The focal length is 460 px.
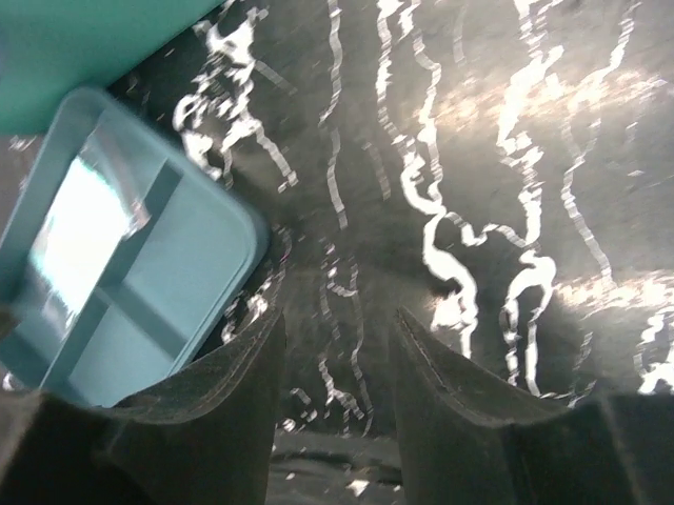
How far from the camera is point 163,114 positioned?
0.944ft

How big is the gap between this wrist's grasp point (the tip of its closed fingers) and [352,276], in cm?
11.6

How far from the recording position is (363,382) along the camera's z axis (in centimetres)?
27.1

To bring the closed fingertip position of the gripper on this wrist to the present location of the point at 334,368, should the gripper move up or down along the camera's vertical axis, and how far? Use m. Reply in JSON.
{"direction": "down", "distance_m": 0.050}

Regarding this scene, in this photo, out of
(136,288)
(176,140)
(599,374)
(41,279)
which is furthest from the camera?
(41,279)

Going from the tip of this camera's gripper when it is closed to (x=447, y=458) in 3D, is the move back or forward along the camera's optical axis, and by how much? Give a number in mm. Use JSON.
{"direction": "back", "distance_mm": 85}

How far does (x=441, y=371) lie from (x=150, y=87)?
27.3 cm

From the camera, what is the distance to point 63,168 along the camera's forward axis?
0.31 m

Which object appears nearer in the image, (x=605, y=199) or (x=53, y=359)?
(x=605, y=199)

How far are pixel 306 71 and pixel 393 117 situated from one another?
5.6 cm

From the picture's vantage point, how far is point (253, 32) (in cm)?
26.1

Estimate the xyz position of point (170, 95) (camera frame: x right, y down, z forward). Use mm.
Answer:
(-104, -98, 284)

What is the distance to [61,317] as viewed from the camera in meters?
0.34

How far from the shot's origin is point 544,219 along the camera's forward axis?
0.23m

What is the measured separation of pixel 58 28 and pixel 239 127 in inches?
3.88

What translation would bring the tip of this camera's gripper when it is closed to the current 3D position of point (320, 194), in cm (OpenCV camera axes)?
(-0.9, -5.4, 11.3)

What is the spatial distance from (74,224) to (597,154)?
320mm

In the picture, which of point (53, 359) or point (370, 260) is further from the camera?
point (53, 359)

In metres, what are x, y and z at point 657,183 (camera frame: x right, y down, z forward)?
(0.150, -0.032, 0.210)

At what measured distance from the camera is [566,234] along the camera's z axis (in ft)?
0.74

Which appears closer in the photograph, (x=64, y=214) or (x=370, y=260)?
(x=370, y=260)

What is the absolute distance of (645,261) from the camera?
216 millimetres

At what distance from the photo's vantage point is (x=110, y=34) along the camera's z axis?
241mm

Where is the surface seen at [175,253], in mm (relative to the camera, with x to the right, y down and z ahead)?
(-105, 0, 298)

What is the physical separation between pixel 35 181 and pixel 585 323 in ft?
1.11

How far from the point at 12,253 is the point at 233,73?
0.21m

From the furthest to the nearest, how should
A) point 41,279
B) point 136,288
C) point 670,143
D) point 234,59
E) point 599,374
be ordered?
point 41,279, point 136,288, point 234,59, point 599,374, point 670,143
